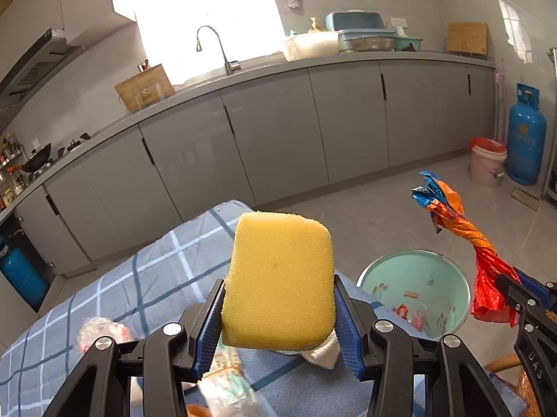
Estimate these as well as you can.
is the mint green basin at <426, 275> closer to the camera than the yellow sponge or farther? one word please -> farther
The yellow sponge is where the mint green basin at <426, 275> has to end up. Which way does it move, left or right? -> left
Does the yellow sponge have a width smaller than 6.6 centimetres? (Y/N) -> Y
